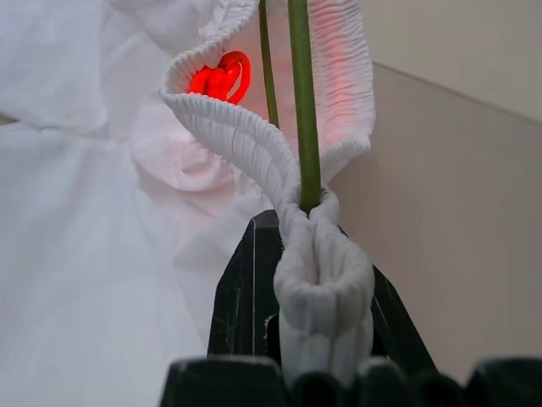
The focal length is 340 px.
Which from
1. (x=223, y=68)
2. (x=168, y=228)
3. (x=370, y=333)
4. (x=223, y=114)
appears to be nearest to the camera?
(x=370, y=333)

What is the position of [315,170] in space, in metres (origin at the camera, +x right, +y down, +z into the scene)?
(0.010, -0.006, 0.066)

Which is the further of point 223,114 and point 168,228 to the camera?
point 168,228

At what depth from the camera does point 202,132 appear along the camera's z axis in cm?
9.5

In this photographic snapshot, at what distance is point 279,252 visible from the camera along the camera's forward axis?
0.215 feet

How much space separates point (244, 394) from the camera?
0.147 feet

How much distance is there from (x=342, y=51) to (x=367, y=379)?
11.6cm

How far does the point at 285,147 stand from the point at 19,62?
0.285 meters

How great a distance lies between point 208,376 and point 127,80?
0.247 metres

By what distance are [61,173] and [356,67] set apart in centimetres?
21.4

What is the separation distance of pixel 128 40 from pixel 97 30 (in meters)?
0.027

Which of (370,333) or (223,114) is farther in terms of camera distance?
(223,114)

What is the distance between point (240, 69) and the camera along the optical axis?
0.120 meters

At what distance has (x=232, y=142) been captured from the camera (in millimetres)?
90

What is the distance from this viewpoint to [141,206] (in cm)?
21.3

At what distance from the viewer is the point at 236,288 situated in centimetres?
6.2

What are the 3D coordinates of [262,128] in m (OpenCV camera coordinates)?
(-0.001, -0.018, 0.082)

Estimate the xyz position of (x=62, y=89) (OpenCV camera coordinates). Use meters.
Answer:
(-0.149, -0.083, 0.241)

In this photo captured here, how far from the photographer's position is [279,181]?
0.075 metres

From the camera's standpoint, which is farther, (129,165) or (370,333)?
(129,165)

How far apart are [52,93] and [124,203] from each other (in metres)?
0.104

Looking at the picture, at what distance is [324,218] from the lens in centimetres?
6.4

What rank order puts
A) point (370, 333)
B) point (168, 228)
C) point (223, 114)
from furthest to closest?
point (168, 228) > point (223, 114) > point (370, 333)
